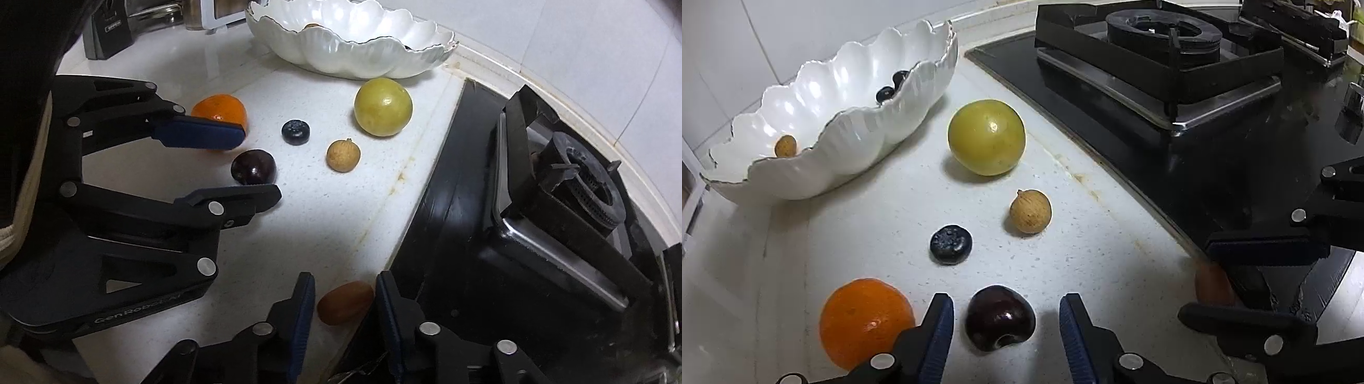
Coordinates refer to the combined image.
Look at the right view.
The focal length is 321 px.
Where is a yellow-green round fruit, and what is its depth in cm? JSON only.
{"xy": [987, 136], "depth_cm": 17.8}
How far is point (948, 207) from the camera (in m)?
0.20
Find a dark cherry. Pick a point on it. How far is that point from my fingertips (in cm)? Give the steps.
Where the fingertips would meet: at (1004, 302), depth ≈ 13.1 cm
Dark cherry: at (1000, 324), depth ≈ 12.0 cm
Ahead = object depth - fingertip depth = 12.0 - 13.1 = -1.1 cm
Right of the fingertips ≈ -0.2 cm
Down from the fingertips ≈ 0.6 cm
Straight-line distance = √(ahead² + right² + down²) = √((-1.1)² + (-0.2)² + 0.6²) = 1.3 cm
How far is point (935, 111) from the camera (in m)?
0.29
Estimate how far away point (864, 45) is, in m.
0.37
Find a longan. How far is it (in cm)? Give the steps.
Pixel: (1030, 211)
Edge pixels: (1029, 189), (1029, 235)
Size in pixels = 235 - 189 = 46 px
Physical size ≈ 2.3 cm
Distance from the camera = focal length · physical size / size in pixels = 321 · 2.3 / 46 = 16.1 cm
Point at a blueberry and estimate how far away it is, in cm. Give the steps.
Pixel: (950, 245)
Edge pixels: (929, 245), (972, 245)
Size in pixels = 972 - 929 = 43 px
Physical size ≈ 2.2 cm
Distance from the camera = focal length · physical size / size in pixels = 321 · 2.2 / 43 = 16.4 cm
